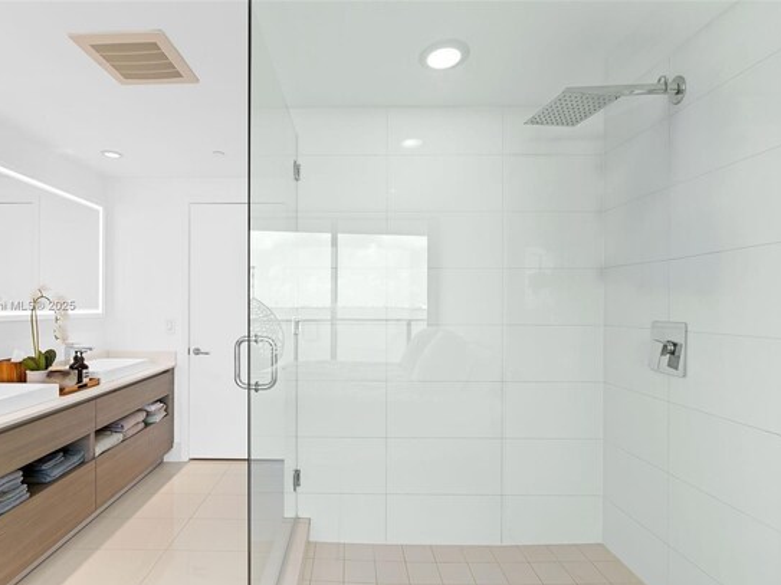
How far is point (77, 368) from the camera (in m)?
2.694
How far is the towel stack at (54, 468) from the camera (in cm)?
231.4
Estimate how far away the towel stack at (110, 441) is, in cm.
285.9
